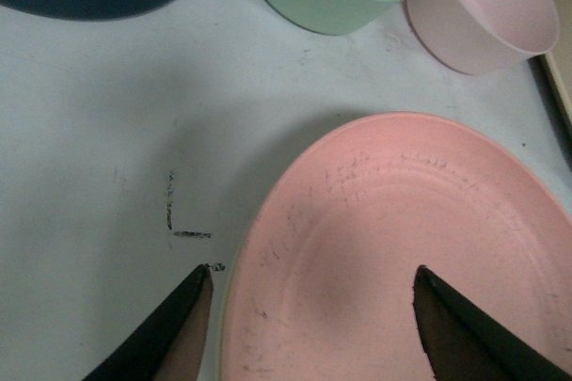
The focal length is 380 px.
how much further does the gripper need to advance to be level with the pink plate at [393, 259]
Reply in plain English. 2.8 inches from the fingertips.
How big is the sideways gap from the hand to the pink plate at [393, 259], and which way? Reply in plain English. That's 2.2 inches right.
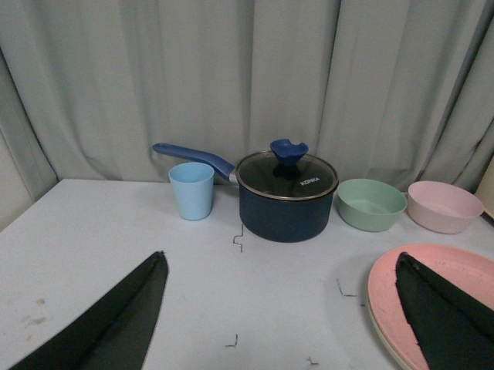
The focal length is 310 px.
how much further does the gripper need to advance to be level with the cream plate at [376, 330]
Reply in plain English. 6.1 inches from the fingertips.
How big is the sideways gap from the hand to the cream plate at [376, 330], and which way? Reply in plain English. That's 5.8 inches right.
